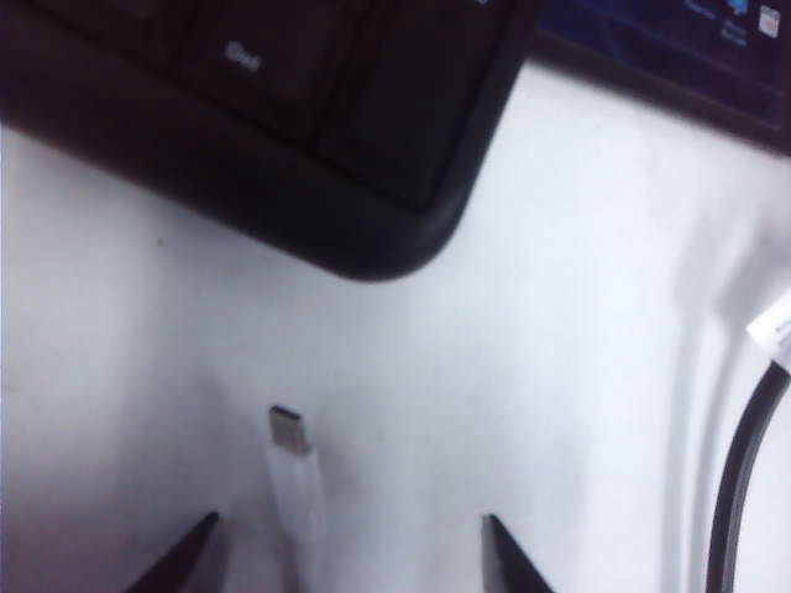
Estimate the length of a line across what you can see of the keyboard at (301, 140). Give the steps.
Real span ≈ 6.2 cm
Opposite edges: (41, 140), (490, 140)
Span in the image = 490 - 41 = 449 px
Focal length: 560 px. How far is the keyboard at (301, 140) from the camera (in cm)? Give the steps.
Distance = focal length * real span / span in the image = 560 * 6.2 / 449 = 7.7 cm
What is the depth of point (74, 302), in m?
0.095
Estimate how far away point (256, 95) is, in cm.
7.2
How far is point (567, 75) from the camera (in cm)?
14.0
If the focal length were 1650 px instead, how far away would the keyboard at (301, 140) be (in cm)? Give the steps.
Distance = focal length * real span / span in the image = 1650 * 6.2 / 449 = 22.8 cm
